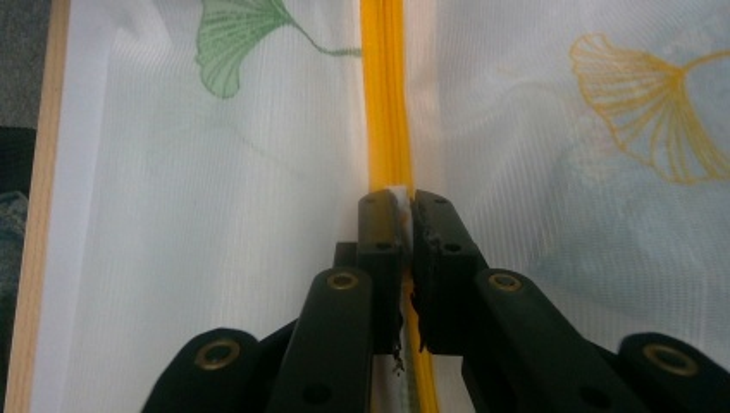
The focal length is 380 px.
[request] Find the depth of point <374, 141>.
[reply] Its depth is about 106 mm.
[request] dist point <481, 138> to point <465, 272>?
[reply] My estimate is 52 mm.
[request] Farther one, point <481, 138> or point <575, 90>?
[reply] Point <575, 90> is further away.
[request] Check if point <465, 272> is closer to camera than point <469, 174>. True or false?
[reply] True
